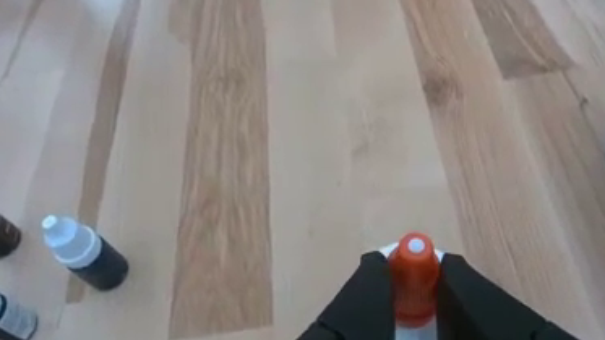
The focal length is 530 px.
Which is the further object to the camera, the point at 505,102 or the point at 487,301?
the point at 505,102

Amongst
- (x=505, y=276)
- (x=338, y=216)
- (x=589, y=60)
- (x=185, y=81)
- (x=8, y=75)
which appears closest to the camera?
(x=505, y=276)

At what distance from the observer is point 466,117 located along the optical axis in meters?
0.268

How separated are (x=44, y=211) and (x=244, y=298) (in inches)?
5.03

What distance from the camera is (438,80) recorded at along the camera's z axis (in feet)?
0.942

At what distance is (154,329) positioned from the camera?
0.777 ft

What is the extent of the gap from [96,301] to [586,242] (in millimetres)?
222

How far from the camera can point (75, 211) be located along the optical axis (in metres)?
0.287

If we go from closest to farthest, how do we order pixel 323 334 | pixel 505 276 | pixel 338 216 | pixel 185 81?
pixel 323 334 < pixel 505 276 < pixel 338 216 < pixel 185 81

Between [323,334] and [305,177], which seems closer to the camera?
[323,334]

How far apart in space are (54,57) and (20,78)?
0.082 ft

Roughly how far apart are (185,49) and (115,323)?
0.180m

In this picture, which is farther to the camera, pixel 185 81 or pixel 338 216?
pixel 185 81

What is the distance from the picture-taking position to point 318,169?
269 mm

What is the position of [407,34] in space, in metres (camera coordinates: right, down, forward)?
(0.064, -0.081, 0.314)

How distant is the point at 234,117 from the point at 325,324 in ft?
0.783

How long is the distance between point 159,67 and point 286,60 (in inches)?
3.23

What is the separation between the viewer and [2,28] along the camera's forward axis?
0.406 meters

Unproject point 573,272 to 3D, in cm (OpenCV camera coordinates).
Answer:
(11.3, 4.3, 20.7)

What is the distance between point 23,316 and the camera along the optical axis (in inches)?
9.68

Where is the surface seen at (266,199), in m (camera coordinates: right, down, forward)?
(-0.017, 0.015, 0.265)

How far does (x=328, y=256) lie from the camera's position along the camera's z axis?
238 mm

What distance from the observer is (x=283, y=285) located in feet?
0.772
